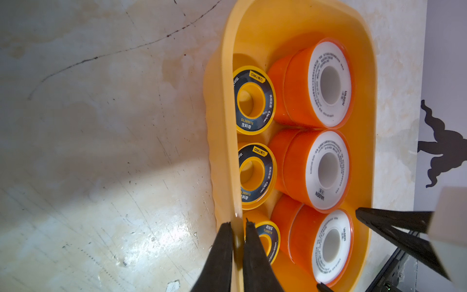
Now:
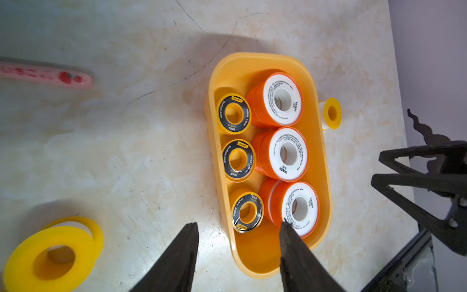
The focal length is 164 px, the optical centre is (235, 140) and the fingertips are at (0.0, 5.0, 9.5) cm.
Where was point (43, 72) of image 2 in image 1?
out of view
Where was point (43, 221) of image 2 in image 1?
out of view
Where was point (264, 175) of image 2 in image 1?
[285, 194]
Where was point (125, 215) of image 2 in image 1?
[57, 289]
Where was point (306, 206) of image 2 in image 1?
[338, 239]
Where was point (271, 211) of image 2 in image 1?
[293, 248]
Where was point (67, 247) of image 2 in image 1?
out of view
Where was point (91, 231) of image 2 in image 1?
out of view
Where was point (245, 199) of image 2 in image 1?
[258, 232]
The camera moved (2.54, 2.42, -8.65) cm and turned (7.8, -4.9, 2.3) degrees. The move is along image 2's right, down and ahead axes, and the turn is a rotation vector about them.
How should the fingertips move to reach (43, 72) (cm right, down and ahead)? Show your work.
Same point in image 1: out of view, so can't triangulate
Depth by eye ≈ 15.0 cm
Right of the camera ≈ -17.7 cm
Down from the camera ≈ -5.8 cm
Offset = (right, down, depth) - fingertips = (-17.7, -5.8, 15.0) - (0.0, 5.0, 9.5) = (-17.7, -10.8, 5.5) cm
Between the fingers? no
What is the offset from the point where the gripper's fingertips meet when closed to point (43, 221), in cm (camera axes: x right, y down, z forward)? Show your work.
Same point in image 1: out of view, so can't triangulate
Depth by eye ≈ 15.4 cm
Right of the camera ≈ -18.1 cm
Down from the camera ≈ 7.2 cm
Offset = (right, down, depth) - fingertips = (-18.1, 7.2, 15.4) - (0.0, 5.0, 9.5) = (-18.1, 2.2, 5.9) cm
Between the fingers? no
